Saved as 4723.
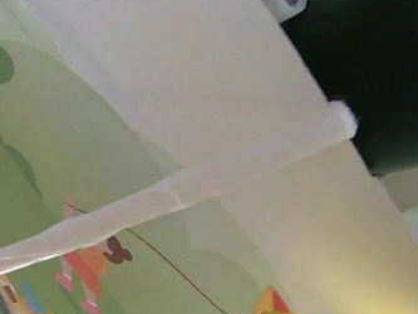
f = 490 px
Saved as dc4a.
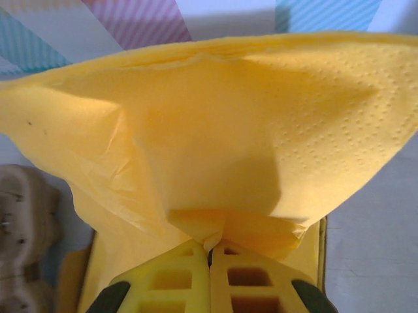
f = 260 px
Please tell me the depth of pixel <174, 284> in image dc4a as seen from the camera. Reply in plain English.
The camera is 7.1cm from pixel <174, 284> in image dc4a.
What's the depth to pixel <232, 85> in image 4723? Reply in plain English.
Depth: 9.2cm.
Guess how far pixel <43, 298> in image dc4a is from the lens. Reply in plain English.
That's 22.1cm.
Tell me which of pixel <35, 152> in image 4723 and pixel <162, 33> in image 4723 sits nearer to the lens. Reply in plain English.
Pixel <162, 33> in image 4723, by the look of it.
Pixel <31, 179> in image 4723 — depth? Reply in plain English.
Roughly 15.4cm.
